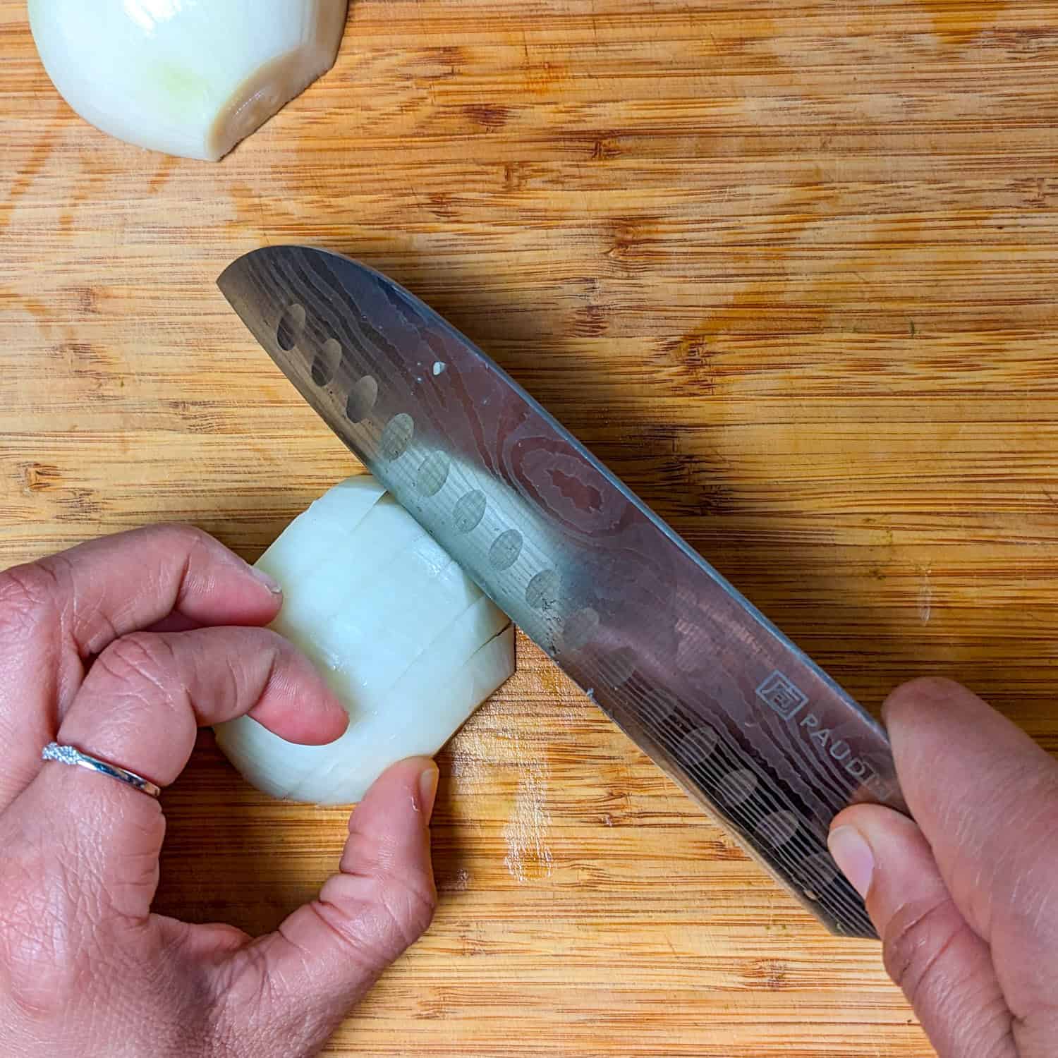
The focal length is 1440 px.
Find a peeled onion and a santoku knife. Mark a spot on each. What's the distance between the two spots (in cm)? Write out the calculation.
Peeled onion: at (372, 643), depth ≈ 27.3 cm
Santoku knife: at (579, 563), depth ≈ 26.0 cm
Offset in the image plane ≈ 4.2 cm
Depth offset = 27.3 − 26.0 = 1.3 cm
Total distance = √(offset in the image plane² + depth offset²) = √(4.2² + 1.3²) = 4.4 cm
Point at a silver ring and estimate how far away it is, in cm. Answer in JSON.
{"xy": [99, 767], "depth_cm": 25.0}
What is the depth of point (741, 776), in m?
0.259
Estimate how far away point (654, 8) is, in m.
0.299
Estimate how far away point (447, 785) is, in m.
0.290
